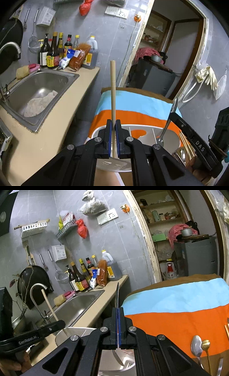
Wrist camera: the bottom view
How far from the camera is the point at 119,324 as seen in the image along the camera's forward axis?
88mm

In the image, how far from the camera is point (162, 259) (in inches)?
66.97

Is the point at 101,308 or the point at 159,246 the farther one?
the point at 159,246

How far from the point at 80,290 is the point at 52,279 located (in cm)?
28.5

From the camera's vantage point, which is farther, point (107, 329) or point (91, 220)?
point (91, 220)

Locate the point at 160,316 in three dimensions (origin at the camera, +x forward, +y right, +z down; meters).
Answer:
(0.254, 0.143, 0.102)

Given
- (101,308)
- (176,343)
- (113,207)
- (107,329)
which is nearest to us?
(107,329)

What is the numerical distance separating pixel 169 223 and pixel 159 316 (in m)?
1.937

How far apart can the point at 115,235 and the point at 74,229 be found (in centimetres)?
44.2

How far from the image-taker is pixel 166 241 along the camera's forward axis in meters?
1.520

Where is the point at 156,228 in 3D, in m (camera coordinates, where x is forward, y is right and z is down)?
(1.521, 0.835, -1.104)

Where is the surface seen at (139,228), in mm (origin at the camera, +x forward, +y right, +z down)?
(568, 171, -383)

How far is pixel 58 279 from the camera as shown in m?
0.762

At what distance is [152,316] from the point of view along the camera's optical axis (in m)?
0.266

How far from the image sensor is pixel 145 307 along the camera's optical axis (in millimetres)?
313

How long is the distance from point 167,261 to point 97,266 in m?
1.512

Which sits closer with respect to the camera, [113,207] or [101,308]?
[101,308]

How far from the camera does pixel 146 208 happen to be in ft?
4.459

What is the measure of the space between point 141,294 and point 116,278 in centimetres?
34.1

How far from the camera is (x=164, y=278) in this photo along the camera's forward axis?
1734 mm

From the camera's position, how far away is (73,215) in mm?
685

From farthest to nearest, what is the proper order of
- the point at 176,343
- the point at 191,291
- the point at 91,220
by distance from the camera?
the point at 91,220 → the point at 191,291 → the point at 176,343

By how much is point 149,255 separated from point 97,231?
46.2cm
